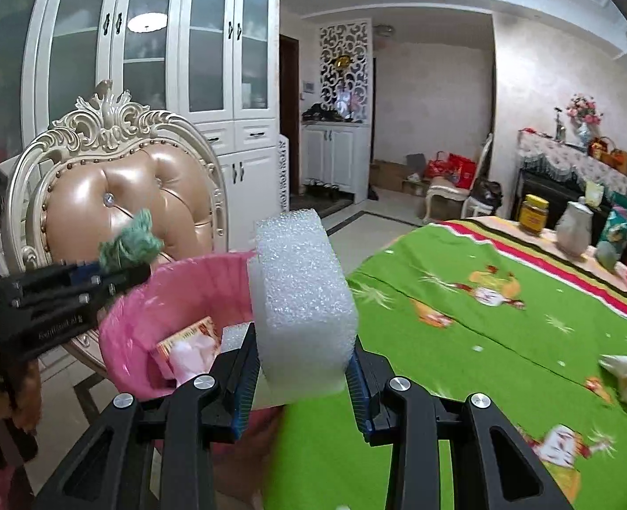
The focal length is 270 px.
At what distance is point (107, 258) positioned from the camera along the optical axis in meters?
0.17

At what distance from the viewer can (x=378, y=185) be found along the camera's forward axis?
4.03 metres

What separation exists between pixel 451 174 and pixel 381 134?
172.2cm

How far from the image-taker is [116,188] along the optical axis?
1.196 feet

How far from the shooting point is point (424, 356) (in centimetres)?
26.6

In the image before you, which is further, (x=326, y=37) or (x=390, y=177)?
(x=390, y=177)

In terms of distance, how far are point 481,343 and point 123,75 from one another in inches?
61.33

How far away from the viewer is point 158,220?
0.44 meters

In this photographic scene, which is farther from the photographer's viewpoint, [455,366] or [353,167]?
[353,167]

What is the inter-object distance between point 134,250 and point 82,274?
0.05 m

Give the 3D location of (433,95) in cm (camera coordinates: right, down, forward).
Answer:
(171.3, -225.4, 309.5)

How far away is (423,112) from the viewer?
130.44 inches

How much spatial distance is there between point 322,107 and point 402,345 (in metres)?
3.59

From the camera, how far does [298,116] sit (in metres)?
3.10

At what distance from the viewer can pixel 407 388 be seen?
71mm

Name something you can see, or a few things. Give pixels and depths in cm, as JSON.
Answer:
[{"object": "white foam block", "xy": [303, 296], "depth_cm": 8.8}]

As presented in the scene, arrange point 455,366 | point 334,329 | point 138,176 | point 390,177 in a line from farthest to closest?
point 390,177 > point 138,176 > point 455,366 > point 334,329

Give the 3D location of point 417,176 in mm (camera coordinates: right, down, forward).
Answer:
(1542, -1157, 3704)
